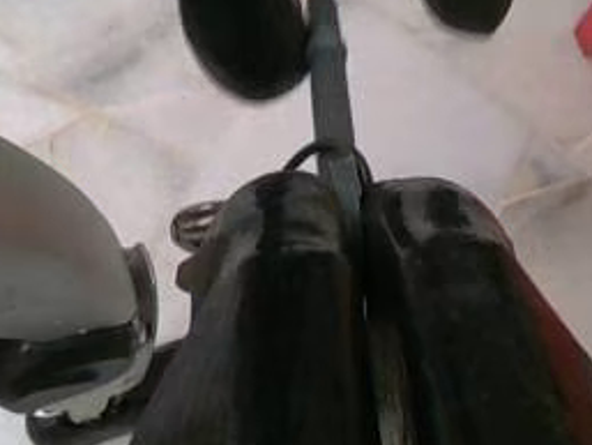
When the spot at column 84, row 210 and the spot at column 79, row 93 are compared by camera distance, the farther is the spot at column 79, row 93.
The direct distance between the spot at column 581, row 194 and the spot at column 581, row 14 works out to 19.4 centimeters.
The z-distance from the camera to the spot at column 577, row 74 is 94.4 centimeters.
